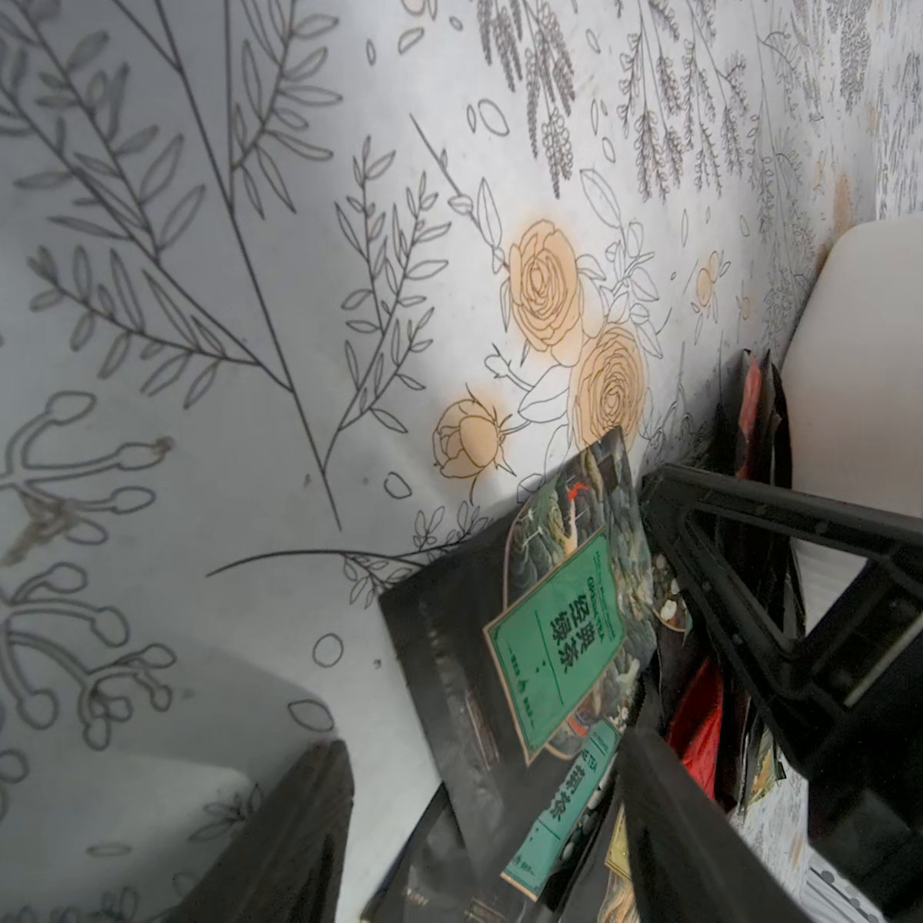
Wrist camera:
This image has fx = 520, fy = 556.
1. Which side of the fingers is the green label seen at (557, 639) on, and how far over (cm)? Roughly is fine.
2 centimetres to the right
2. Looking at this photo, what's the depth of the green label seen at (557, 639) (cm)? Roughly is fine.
approximately 14 centimetres
